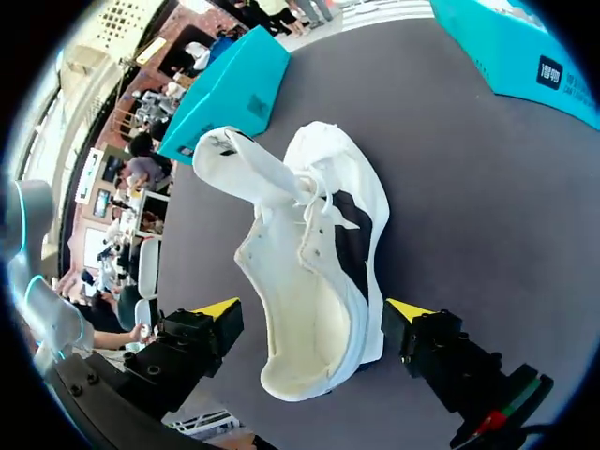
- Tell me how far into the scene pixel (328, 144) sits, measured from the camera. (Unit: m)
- ~0.178 meters
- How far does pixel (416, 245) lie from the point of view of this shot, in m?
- ~0.182 meters
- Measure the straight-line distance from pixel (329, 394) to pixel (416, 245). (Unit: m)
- ~0.217 meters
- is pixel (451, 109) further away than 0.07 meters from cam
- yes
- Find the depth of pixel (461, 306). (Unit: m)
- ~0.143 meters
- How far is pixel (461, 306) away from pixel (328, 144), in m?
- ~0.208 meters
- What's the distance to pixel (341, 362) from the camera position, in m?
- ~0.117 meters
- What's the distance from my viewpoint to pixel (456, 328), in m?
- ~0.061 meters
